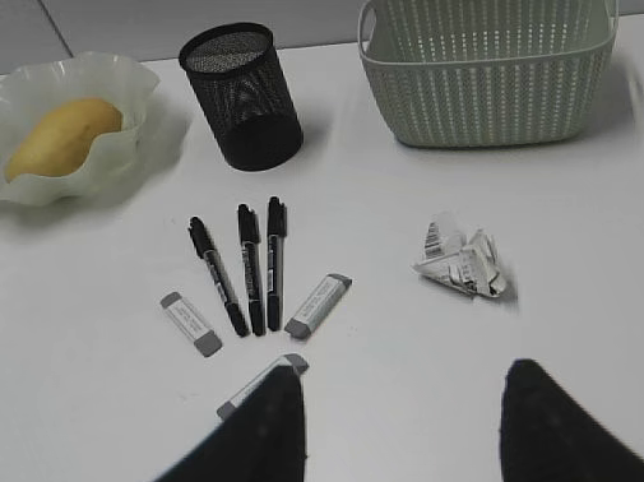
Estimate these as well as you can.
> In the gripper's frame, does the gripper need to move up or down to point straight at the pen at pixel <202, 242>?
down
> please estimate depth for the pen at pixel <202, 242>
48.9 cm
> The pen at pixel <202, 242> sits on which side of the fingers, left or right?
left
